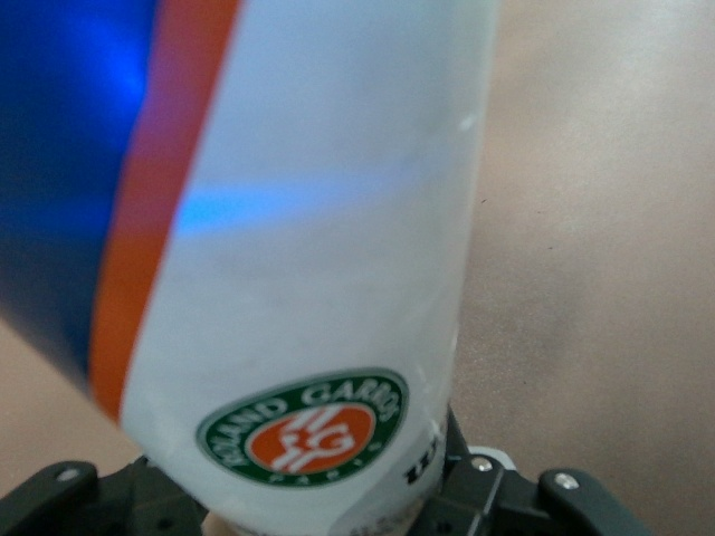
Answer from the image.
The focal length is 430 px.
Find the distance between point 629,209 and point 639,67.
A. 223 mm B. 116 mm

A.

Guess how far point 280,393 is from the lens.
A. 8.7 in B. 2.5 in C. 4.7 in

B.

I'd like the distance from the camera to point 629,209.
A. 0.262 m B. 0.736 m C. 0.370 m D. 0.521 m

A.

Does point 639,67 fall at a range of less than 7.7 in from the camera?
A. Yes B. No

B.

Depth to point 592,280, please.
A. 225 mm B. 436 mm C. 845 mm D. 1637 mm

A.

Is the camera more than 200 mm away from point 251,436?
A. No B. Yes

A.

